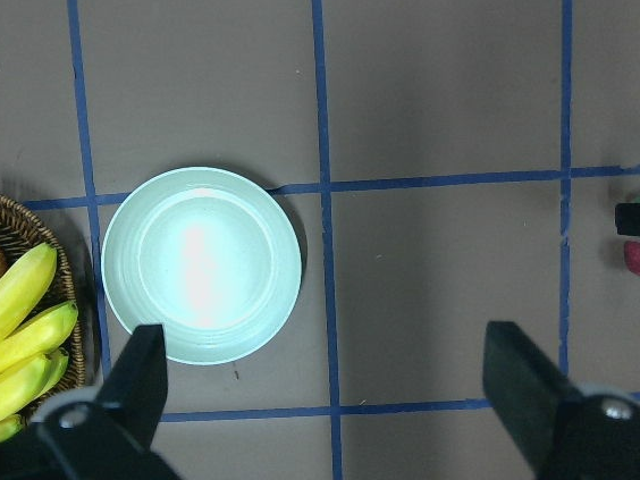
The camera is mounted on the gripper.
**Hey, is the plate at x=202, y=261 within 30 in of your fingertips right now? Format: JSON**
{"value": true}

